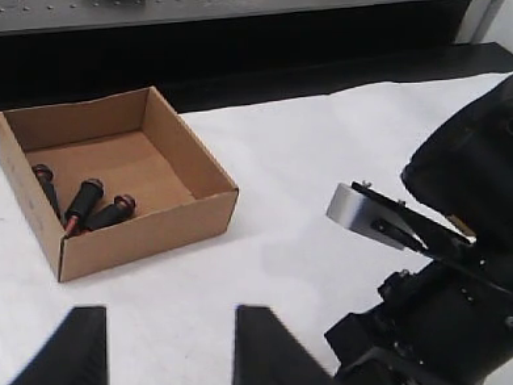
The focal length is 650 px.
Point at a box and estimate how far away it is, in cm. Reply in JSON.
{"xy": [139, 226], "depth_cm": 46.7}
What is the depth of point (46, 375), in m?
0.090
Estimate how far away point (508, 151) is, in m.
0.298
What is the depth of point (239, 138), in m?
0.632
